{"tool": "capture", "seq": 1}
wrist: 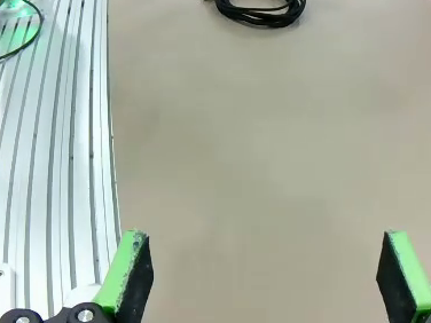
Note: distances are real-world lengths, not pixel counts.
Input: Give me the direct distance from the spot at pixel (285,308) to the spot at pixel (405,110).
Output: 29.5cm
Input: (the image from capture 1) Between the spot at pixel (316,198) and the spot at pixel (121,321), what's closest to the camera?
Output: The spot at pixel (121,321)
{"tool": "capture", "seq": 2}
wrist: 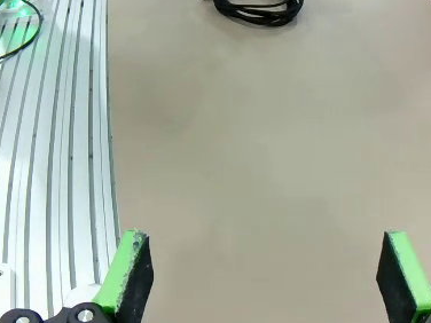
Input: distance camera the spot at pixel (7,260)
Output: 46.6cm
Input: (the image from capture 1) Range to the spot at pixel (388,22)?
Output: 60.5cm
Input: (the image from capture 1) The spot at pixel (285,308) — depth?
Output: 30.5cm
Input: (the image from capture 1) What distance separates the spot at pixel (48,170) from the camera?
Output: 56.2cm
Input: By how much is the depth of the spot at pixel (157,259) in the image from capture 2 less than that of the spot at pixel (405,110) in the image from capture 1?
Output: 13.5cm
